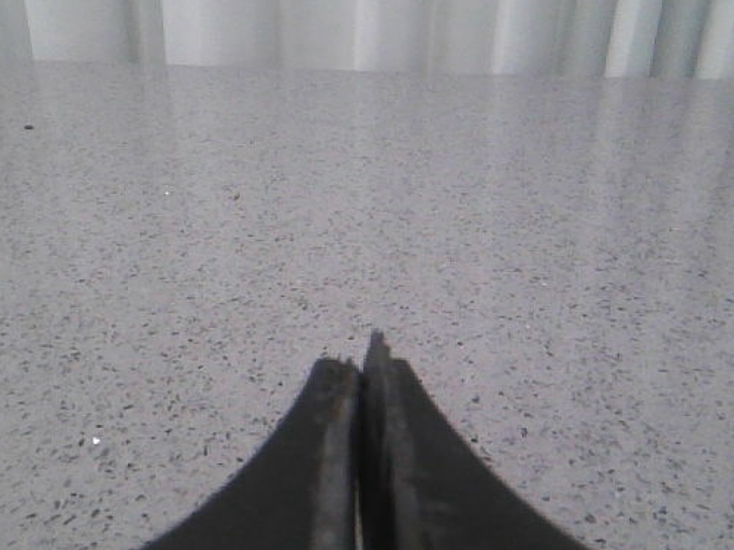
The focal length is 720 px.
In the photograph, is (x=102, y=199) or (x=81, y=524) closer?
(x=81, y=524)

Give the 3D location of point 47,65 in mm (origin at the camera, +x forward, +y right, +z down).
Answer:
(657, -292, -192)

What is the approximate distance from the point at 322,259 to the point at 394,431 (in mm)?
240

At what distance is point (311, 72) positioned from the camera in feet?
2.182

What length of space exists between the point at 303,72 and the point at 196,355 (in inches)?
18.09

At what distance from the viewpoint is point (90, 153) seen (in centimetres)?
44.6

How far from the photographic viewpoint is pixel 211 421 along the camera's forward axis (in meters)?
0.228

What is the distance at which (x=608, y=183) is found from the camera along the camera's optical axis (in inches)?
16.62

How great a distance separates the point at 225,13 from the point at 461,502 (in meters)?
0.650

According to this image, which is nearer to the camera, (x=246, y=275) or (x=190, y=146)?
(x=246, y=275)

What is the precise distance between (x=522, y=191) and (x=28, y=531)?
0.983 ft

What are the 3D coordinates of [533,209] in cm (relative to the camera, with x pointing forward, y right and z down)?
(38.4, 8.9, -3.5)

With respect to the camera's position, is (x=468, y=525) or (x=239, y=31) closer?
(x=468, y=525)

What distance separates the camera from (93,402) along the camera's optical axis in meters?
0.235

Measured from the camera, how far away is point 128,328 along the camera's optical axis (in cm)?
27.4

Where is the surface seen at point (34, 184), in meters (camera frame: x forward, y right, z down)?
(0.400, -0.184, -0.050)

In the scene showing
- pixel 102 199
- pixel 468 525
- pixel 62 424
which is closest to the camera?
pixel 468 525

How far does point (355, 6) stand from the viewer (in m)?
0.647

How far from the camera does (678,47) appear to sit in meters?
0.671

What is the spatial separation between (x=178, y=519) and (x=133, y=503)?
1.5 cm

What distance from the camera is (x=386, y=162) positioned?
44.5 centimetres

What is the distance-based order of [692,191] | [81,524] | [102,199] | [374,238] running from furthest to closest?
[692,191] → [102,199] → [374,238] → [81,524]

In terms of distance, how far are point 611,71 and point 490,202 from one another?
1.185ft
